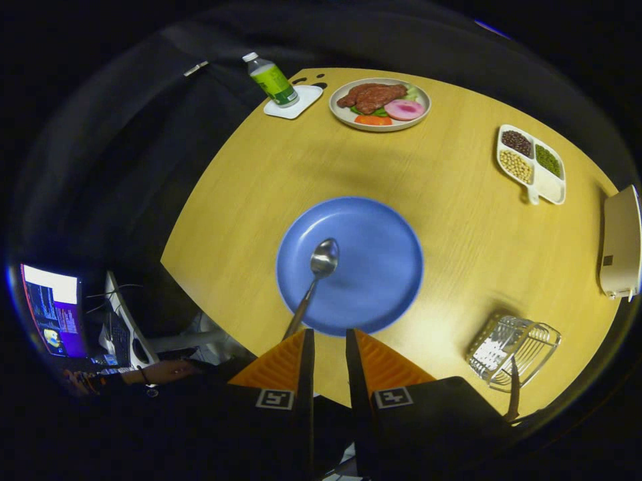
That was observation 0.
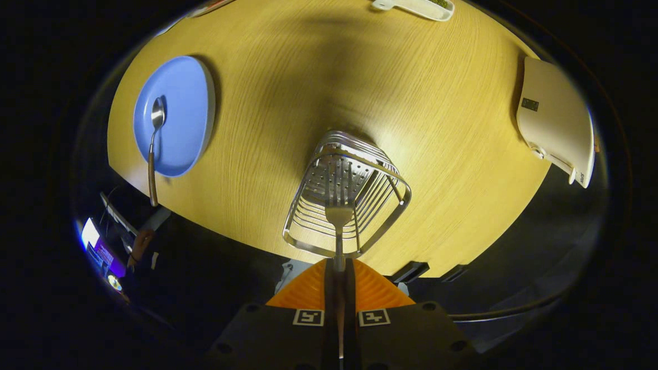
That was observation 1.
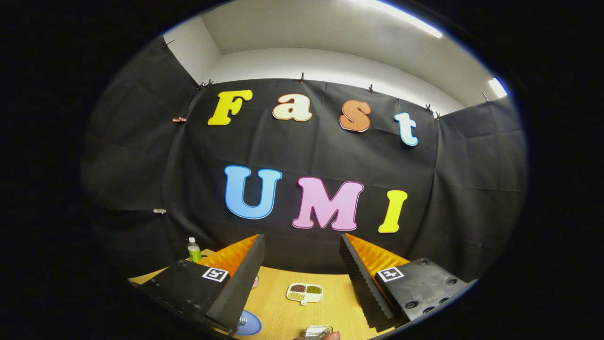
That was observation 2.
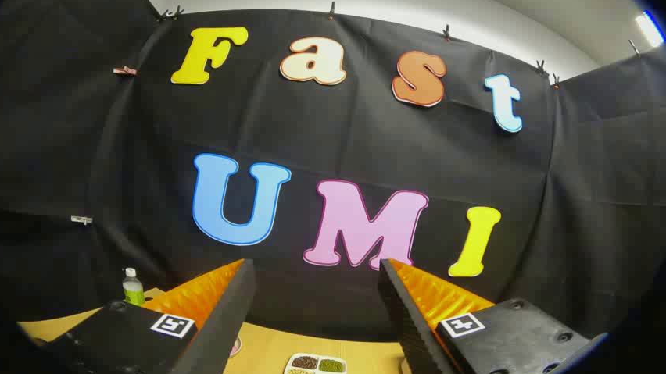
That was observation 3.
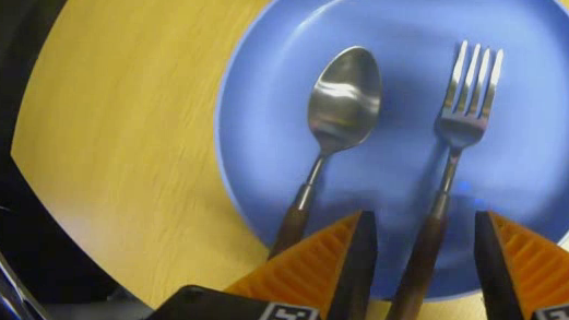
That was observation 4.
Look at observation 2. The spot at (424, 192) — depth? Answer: About 29.1 in.
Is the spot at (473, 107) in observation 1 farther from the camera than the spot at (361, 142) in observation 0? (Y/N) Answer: N.
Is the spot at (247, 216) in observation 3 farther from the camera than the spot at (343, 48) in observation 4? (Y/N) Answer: Y.
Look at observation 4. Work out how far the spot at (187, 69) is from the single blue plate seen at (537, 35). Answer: About 9.3 in.
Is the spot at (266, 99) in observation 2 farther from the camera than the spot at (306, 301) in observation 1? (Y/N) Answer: Y.
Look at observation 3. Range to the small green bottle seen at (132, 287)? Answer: About 20.1 in.
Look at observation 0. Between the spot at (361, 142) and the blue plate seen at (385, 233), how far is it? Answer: About 8.1 in.
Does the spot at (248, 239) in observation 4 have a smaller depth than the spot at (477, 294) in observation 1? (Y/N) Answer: Y.
